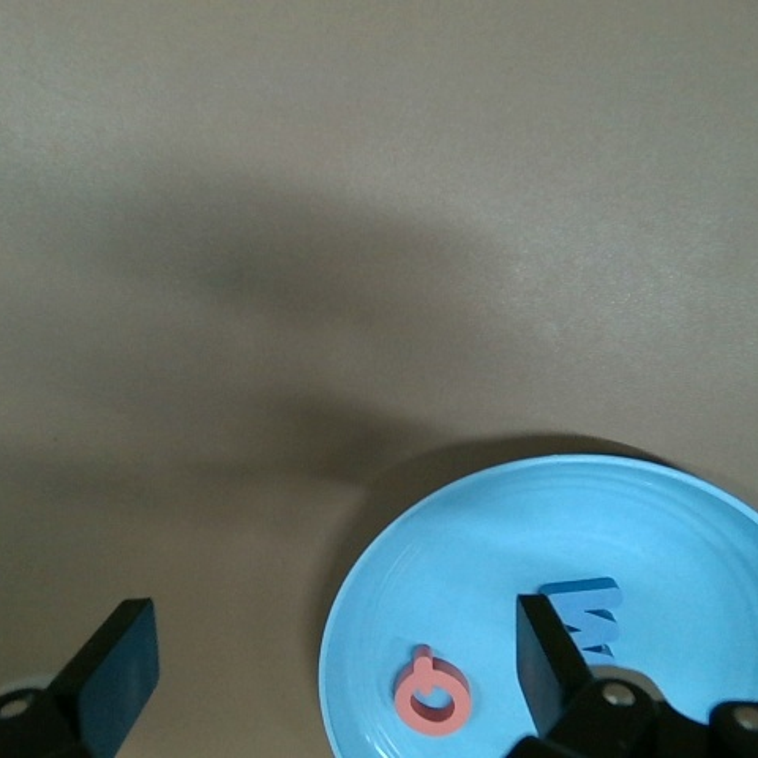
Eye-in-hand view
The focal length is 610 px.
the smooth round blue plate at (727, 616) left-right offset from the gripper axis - right by 5.9 inches
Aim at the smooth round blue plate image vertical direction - down
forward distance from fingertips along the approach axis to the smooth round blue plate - 2.8 inches
